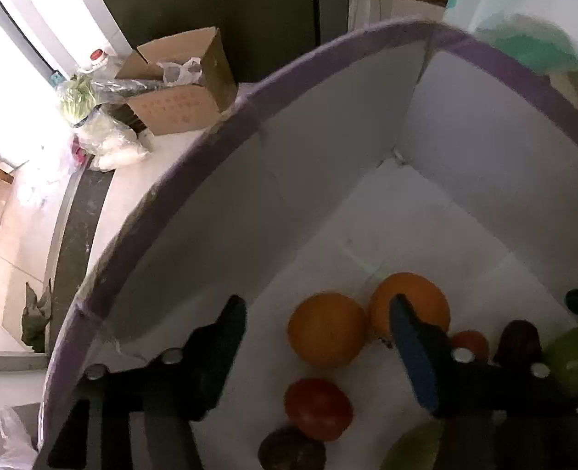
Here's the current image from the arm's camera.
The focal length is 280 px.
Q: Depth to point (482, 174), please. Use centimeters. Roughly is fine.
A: 13cm
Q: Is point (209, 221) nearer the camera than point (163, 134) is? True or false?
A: True
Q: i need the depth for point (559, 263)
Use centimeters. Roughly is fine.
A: 12cm
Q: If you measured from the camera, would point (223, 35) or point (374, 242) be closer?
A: Point (374, 242)
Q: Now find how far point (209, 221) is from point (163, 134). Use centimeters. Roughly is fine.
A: 84cm
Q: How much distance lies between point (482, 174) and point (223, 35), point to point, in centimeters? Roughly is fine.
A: 74cm
